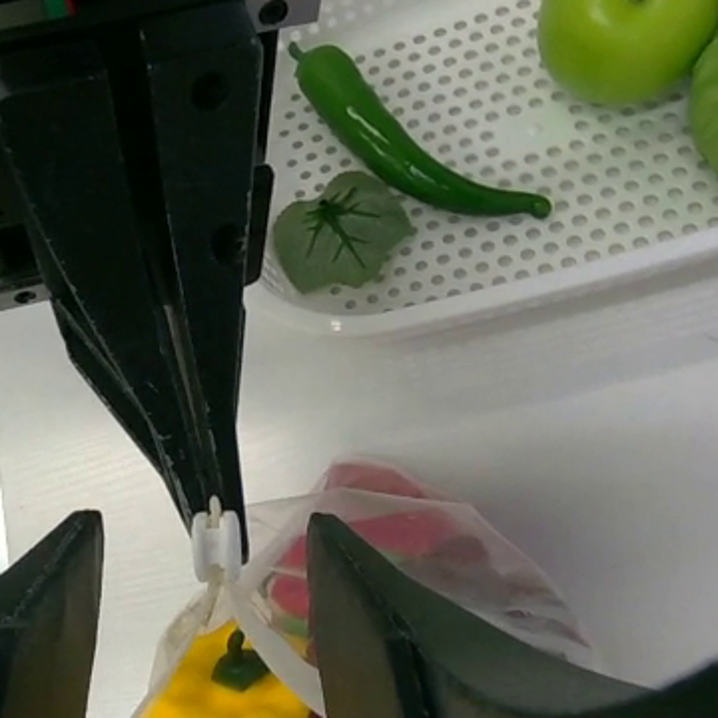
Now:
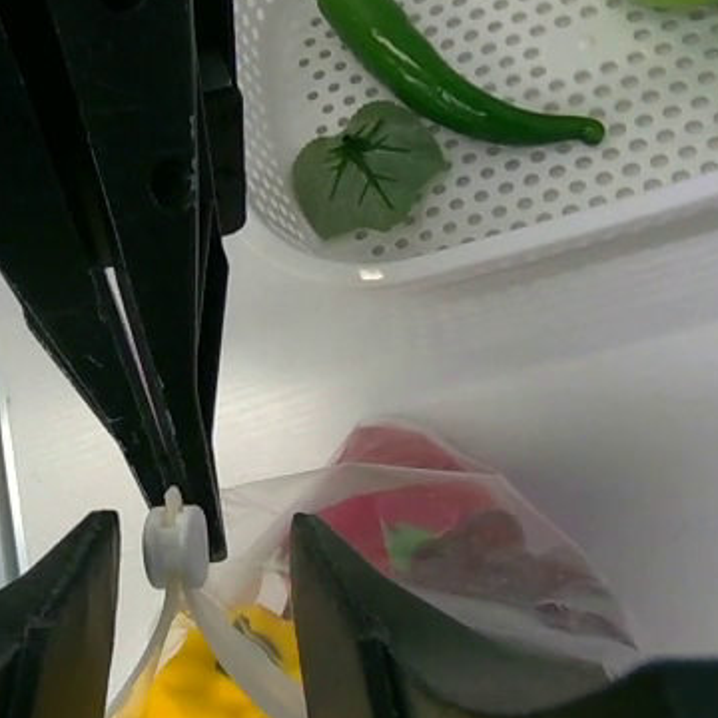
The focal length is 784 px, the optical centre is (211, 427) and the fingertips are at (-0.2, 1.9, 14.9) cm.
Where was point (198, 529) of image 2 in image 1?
[235, 531]
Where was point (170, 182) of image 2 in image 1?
[226, 242]
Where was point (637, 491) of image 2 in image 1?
[585, 522]
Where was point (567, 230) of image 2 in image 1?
[521, 292]
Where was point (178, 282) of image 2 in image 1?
[226, 322]
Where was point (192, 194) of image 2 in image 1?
[242, 252]
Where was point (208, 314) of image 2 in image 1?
[239, 351]
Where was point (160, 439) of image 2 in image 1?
[202, 455]
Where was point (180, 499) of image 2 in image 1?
[220, 506]
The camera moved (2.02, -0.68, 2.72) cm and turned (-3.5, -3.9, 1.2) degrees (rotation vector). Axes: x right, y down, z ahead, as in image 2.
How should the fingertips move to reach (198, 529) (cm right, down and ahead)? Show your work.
Same point in image 1: (235, 531)
Lens distortion: small
Without the rotation = (235, 531) rotated by (3.5, 3.9, -1.2) degrees = (290, 482)
Parallax in x = 290 - 198 = 92 px
Pixels from centre = 290 - 211 = 79 px
Depth = (focal length · move right - pixels from centre · move ahead) / parallax = (784 · 2.02 - 79 · 2.72) / 92 = (1583.68 - 214.88) / 92 = 1368.8 / 92 = 14.9 cm
Right of the camera = (x - centre x) · depth / focal length = (198 - 211) · 14.9 / 784 = -0.2 cm
Down from the camera = (y - centre y) · depth / focal length = (529 - 427) · 14.9 / 784 = 1.9 cm
From the fingertips = (right, down, depth) - fingertips = (-0.2, 1.9, 14.9) - (-0.2, 1.9, 14.9) = (0.0, 0.0, 0.0) cm
Would the fingertips close on that exact spot? yes
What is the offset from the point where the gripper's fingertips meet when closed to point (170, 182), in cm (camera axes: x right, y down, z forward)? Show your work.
Same point in image 1: (226, 242)
Lens distortion: small
Without the rotation = (226, 242) rotated by (3.5, 3.9, -1.2) degrees = (276, 189)
Parallax in x = 276 - 170 = 106 px
Pixels from centre = 276 - 211 = 65 px
Depth = (focal length · move right - pixels from centre · move ahead) / parallax = (784 · 2.02 - 65 · 2.72) / 106 = (1583.68 - 176.8) / 106 = 1406.88 / 106 = 13.3 cm
Right of the camera = (x - centre x) · depth / focal length = (170 - 211) · 13.3 / 784 = -0.7 cm
Down from the camera = (y - centre y) · depth / focal length = (182 - 427) · 13.3 / 784 = -4.2 cm
From the fingertips = (right, down, depth) - fingertips = (-0.7, -4.2, 13.3) - (-0.2, 1.9, 14.9) = (-0.5, -6.1, -1.6) cm
Would the fingertips close on that exact spot? no
